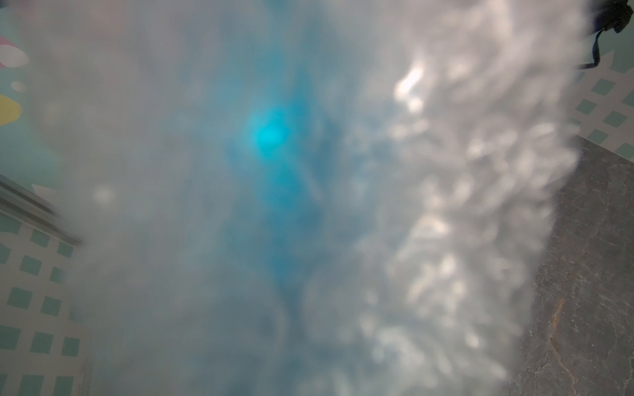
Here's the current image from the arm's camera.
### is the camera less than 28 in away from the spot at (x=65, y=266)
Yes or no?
Yes

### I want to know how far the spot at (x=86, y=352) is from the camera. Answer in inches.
The camera is 15.5 in from the spot at (x=86, y=352).

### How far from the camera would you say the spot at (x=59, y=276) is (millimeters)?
422 mm.

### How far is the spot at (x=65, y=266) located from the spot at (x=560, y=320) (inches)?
Just about 34.4 in.

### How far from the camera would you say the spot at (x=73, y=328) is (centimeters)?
Roughly 40.6 cm.

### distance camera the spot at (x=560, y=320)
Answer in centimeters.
It's about 33.6 cm away.

